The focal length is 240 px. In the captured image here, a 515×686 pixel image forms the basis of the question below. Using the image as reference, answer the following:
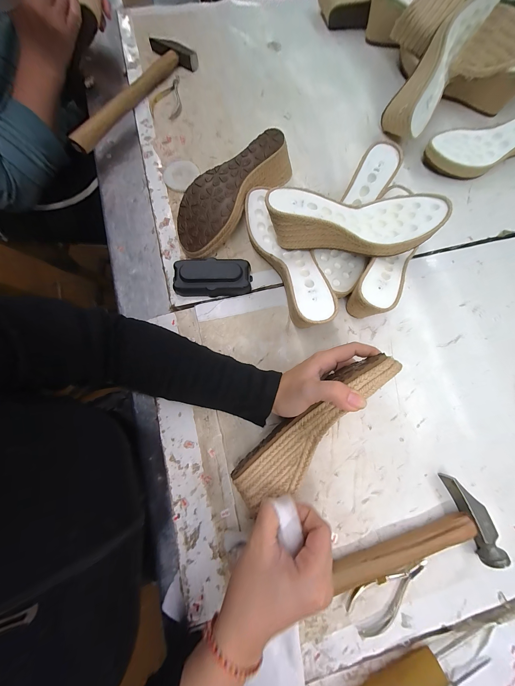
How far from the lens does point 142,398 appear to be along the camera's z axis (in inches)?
12.84

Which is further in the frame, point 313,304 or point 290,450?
point 313,304

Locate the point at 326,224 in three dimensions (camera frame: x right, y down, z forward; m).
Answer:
(0.082, -0.140, 0.286)

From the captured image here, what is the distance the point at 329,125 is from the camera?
16.90 inches

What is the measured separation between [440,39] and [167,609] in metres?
0.840

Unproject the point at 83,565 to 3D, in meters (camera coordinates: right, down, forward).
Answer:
(-0.110, 0.141, 0.153)

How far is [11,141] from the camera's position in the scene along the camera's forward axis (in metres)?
0.411

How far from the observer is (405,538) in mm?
274

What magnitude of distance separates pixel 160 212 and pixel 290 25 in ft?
1.614

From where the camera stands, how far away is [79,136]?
0.366 metres

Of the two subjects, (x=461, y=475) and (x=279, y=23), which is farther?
(x=279, y=23)

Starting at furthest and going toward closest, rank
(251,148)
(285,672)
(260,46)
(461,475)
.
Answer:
1. (260,46)
2. (251,148)
3. (461,475)
4. (285,672)

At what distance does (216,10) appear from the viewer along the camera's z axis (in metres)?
0.499

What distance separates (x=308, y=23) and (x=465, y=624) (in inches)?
39.19

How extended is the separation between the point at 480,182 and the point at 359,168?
0.802ft

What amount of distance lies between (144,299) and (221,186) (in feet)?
0.643

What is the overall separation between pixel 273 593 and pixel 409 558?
0.586ft

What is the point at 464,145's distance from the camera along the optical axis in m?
0.392

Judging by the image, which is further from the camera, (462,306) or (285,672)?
(462,306)

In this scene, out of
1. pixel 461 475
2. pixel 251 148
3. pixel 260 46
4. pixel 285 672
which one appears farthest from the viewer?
pixel 260 46

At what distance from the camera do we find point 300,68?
1.522 feet

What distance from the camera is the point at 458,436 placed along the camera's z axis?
0.312 metres

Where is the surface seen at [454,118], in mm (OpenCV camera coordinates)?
(346, -394, 423)
